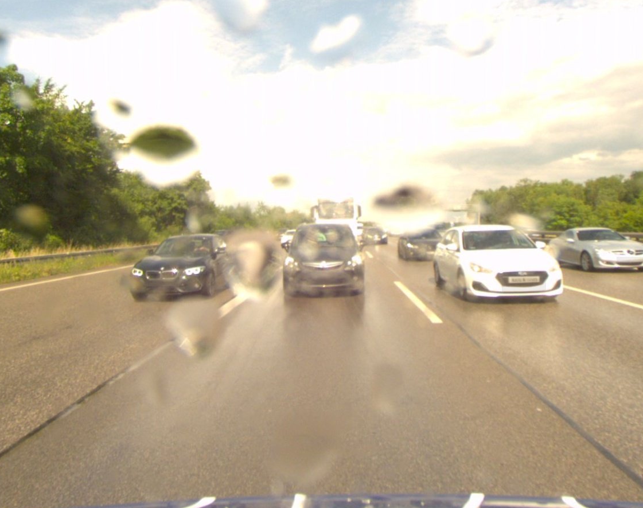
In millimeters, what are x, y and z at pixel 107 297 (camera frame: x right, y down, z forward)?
(-5526, 1096, 13132)

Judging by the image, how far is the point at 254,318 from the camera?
9.76 metres

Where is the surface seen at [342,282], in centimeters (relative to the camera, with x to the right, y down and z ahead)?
(40, 61, 1146)

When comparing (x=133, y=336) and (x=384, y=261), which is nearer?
(x=133, y=336)

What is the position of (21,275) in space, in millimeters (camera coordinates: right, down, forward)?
(-10496, 736, 17717)

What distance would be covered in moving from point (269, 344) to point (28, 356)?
3.24 metres

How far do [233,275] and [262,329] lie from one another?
5650mm

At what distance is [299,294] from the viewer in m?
11.0

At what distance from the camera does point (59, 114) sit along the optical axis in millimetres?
27503

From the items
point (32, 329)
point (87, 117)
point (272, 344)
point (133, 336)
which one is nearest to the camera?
point (272, 344)

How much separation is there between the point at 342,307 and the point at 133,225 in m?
28.6

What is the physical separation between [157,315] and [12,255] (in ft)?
38.6

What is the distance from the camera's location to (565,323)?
8.45m

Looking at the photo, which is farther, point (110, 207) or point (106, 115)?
point (110, 207)

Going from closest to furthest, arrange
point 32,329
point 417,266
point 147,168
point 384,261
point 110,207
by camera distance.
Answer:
point 32,329
point 417,266
point 384,261
point 110,207
point 147,168

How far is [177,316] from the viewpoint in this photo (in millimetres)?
9992

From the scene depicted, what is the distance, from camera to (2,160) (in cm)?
2092

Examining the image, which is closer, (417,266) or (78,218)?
(417,266)

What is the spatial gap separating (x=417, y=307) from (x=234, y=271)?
5675 mm

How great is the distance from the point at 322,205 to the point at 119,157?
12.1 meters

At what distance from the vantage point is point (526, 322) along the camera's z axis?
861 centimetres

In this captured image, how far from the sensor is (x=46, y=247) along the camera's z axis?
24731mm

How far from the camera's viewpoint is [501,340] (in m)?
7.37
